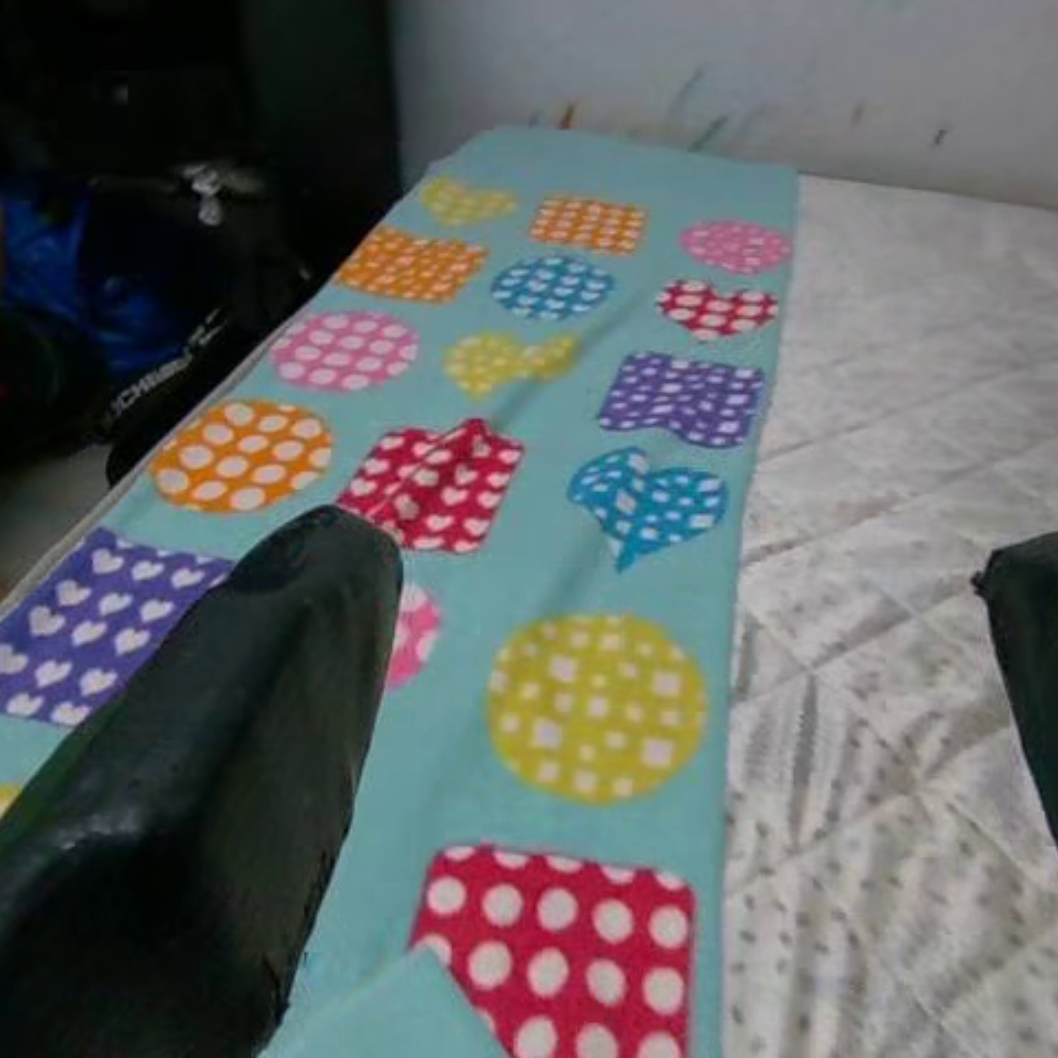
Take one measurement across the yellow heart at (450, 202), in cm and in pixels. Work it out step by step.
Physical size ~ 10.7 cm
Edge pixels: (421, 195), (505, 215)
Apparent size = sqrt((505 - 421)**2 + (215 - 195)**2) = 86 px
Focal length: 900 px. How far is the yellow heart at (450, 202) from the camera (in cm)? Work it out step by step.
Depth = focal length * physical size / apparent size = 900 * 10.7 / 86 = 112.0 cm
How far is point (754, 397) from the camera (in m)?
0.816
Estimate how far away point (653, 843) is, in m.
0.472
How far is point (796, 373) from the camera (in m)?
0.856
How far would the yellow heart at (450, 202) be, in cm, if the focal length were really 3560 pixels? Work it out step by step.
Depth = focal length * physical size / apparent size = 3560 * 10.7 / 86 = 442.9 cm
